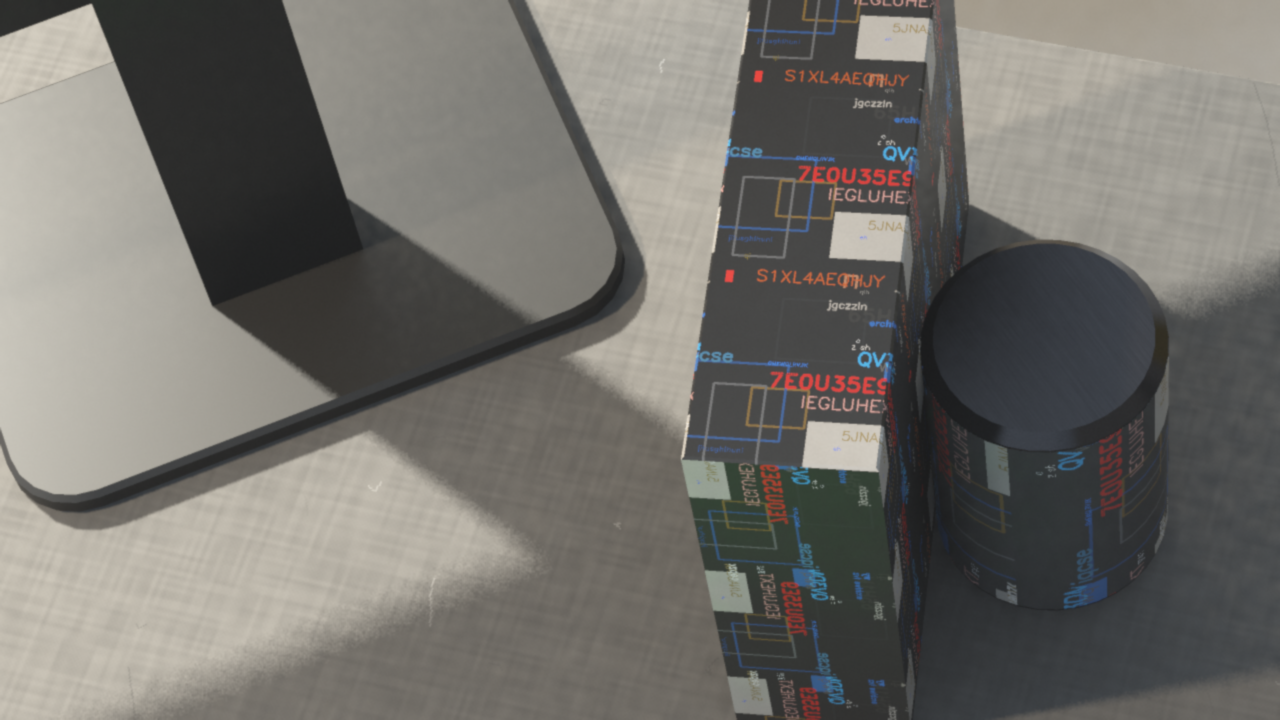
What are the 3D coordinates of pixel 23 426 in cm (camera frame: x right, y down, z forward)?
(-20.7, 2.2, 127.6)

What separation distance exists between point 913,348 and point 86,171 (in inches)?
13.63

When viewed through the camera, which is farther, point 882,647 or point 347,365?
point 347,365

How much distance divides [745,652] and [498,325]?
0.175 m

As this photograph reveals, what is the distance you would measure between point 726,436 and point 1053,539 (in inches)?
5.88

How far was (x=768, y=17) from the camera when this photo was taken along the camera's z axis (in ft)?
3.714

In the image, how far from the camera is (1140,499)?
1165mm

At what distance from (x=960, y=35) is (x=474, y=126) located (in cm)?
17.3

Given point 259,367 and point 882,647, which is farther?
point 259,367

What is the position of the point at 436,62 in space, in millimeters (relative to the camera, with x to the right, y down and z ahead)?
(-71, -105, 1335)

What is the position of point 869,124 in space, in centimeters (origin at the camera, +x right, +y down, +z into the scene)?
(6.7, -6.9, 110.8)

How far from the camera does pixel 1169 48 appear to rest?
2.464 m

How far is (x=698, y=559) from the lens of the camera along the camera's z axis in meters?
1.232

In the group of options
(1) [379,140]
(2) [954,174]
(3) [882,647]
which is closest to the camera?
(3) [882,647]

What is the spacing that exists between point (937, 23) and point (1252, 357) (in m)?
0.183

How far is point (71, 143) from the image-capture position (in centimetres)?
133.5

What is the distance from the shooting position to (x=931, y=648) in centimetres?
120.5

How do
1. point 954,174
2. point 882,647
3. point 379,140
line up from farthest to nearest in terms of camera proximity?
point 379,140
point 954,174
point 882,647

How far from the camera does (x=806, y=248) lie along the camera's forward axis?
3.570 ft

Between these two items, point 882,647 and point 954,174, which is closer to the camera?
point 882,647

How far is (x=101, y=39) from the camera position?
4.495ft

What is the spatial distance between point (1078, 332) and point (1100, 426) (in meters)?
0.032

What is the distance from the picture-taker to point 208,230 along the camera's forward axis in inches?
49.51
